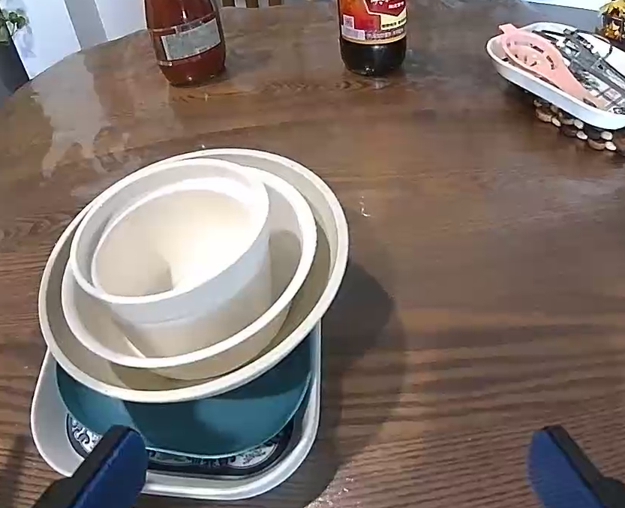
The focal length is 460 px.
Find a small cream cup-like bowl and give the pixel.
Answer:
(183, 274)

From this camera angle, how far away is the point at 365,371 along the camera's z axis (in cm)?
22.1

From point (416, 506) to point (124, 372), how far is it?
133 mm

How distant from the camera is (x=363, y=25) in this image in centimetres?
37.0

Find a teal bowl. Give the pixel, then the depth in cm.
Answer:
(205, 416), 17.4 cm

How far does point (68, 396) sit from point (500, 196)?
0.279 m

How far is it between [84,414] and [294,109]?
30.0cm

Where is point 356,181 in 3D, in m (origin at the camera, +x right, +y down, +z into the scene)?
(0.030, -0.050, 0.314)

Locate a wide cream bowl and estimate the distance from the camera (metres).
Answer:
(326,251), 0.187 metres

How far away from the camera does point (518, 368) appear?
21.0 cm

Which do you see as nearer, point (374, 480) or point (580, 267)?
point (374, 480)

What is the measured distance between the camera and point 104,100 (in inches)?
18.13

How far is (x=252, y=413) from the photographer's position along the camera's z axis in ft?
0.574

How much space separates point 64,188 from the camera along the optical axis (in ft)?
1.176

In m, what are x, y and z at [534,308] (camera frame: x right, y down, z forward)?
(0.123, 0.028, 0.233)

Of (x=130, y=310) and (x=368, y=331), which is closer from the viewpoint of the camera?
(x=130, y=310)

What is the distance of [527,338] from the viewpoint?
0.724 ft

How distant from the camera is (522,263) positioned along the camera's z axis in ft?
0.832

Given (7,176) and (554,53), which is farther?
(7,176)

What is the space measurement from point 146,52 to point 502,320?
53.6cm
